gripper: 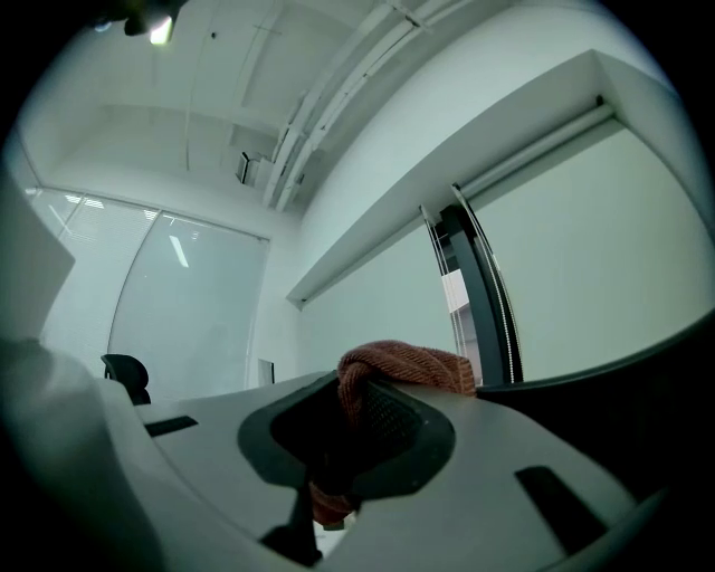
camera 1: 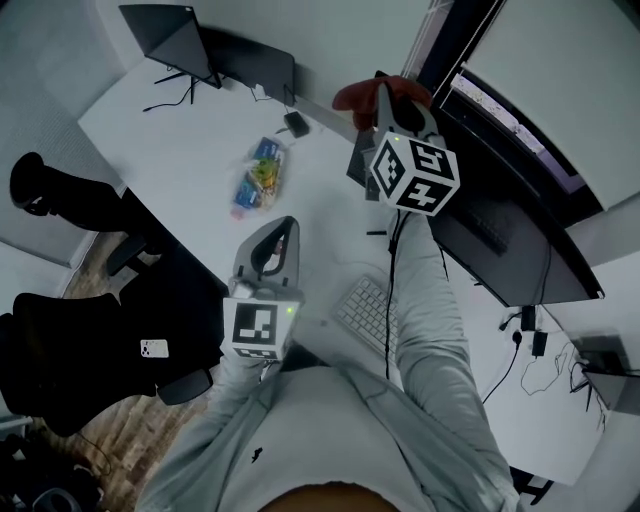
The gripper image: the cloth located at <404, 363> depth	4 in.
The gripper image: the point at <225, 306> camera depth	46 in.
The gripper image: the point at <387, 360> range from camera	4 in.
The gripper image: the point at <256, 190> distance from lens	67 in.
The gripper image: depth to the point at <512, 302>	14 in.
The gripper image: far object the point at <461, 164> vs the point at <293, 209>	The point at <293, 209>.
